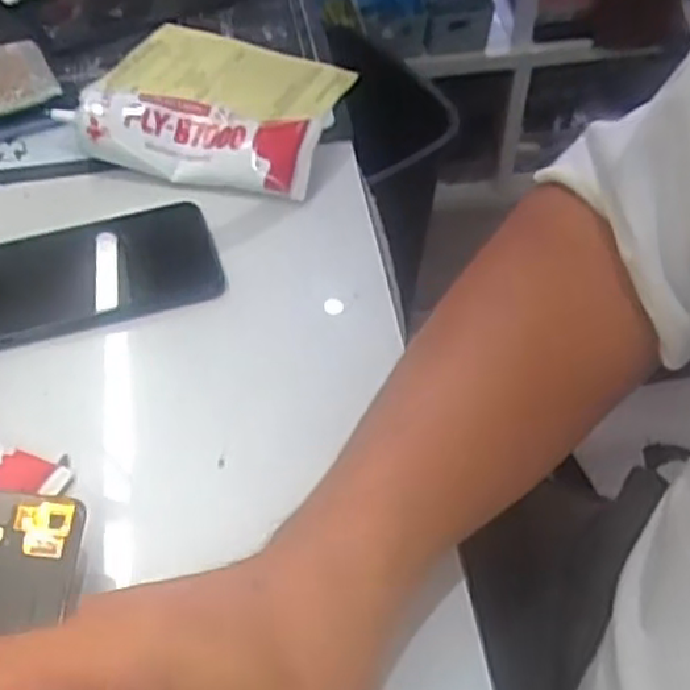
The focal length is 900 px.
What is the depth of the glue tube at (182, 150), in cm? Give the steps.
Edges: (73, 123), (313, 161)
Actual size ≈ 14.7 cm
Apparent size = √((313 − 73)² + (161 − 123)²) = 243 px
Depth = focal length × actual size / apparent size = 900 × 14.7 / 243 = 54.4 cm
